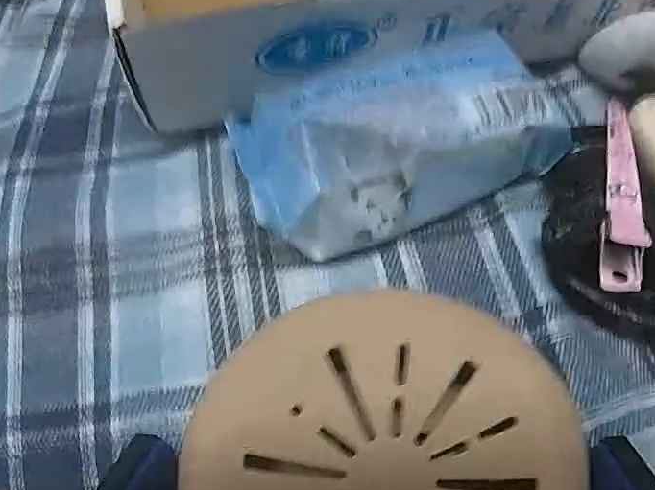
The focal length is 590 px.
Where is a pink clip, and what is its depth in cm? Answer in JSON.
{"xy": [623, 234], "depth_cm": 11.9}
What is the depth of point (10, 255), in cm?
13.6
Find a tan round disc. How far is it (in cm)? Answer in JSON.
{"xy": [383, 467], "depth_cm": 10.5}
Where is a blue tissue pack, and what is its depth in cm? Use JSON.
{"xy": [378, 147], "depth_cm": 12.7}
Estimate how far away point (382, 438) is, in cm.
10.7
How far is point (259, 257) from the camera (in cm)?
14.1
